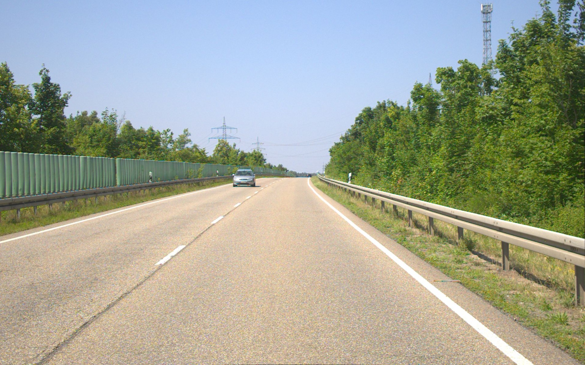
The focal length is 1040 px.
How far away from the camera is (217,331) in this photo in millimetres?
9610

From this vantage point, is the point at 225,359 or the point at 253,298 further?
the point at 253,298

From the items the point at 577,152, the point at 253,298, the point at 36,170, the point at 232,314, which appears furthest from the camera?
the point at 36,170

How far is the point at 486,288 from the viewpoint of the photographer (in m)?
13.4

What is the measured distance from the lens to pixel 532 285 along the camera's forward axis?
533 inches

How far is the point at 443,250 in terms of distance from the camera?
1963 centimetres

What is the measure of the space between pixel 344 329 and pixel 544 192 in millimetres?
24348

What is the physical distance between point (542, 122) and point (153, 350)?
83.6 feet

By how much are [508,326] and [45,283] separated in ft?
20.7

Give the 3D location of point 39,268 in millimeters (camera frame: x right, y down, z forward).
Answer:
(-3674, 1310, 15273)

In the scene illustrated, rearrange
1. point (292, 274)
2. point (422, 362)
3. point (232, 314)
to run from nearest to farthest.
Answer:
point (422, 362) < point (232, 314) < point (292, 274)

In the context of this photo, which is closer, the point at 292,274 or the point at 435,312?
the point at 435,312

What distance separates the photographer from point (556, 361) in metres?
8.35

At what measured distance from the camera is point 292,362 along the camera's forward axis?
320 inches

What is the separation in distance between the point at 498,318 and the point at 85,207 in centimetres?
2455

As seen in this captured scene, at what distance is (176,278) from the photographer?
14.1 m

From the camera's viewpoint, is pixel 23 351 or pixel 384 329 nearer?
pixel 23 351

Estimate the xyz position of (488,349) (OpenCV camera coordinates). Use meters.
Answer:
(1.67, 1.44, 8.83)

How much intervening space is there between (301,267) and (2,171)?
13116 millimetres

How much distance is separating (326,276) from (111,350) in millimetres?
6248

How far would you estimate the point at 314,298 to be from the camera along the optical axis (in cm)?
1208

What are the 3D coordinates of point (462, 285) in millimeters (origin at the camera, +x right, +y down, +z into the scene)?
(2268, 1400, 13792)

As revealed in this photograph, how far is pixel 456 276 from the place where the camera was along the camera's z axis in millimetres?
14818
